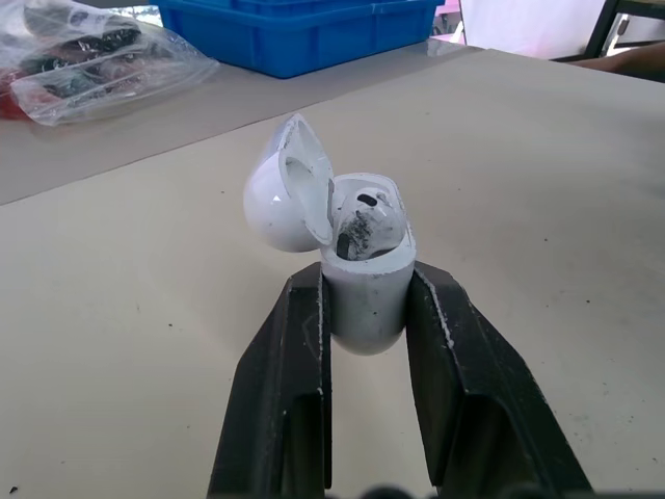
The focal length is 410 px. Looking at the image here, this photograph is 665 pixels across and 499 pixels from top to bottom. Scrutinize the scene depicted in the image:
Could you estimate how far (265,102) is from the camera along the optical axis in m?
0.37

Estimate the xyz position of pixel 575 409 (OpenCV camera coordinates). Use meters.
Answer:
(0.081, 0.053, 0.136)

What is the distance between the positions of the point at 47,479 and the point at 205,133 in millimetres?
247

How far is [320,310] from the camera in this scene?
0.07m

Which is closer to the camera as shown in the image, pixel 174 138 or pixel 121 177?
pixel 121 177

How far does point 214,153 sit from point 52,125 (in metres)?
0.12

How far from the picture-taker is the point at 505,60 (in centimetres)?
55.2

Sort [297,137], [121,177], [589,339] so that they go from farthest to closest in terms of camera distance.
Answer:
[121,177] → [589,339] → [297,137]

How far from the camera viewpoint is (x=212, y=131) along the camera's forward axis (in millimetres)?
310

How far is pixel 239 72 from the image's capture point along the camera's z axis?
0.44 meters

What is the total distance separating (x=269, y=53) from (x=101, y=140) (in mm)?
204

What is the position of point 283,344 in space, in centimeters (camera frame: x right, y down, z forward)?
(-0.8, 1.5, 6.6)

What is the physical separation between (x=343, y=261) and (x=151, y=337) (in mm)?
103

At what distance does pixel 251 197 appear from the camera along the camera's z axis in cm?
7.5

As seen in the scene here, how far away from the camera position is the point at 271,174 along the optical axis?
7.3cm

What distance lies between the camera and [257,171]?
76 mm

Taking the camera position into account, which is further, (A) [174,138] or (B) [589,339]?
(A) [174,138]

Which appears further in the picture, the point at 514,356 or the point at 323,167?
the point at 323,167

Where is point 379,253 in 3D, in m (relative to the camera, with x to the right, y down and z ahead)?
(0.009, 0.001, 0.082)

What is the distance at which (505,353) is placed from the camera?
0.217ft

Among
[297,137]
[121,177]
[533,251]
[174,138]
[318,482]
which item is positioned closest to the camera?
[318,482]

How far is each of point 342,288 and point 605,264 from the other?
178 millimetres

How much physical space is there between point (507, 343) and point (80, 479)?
11.6 centimetres
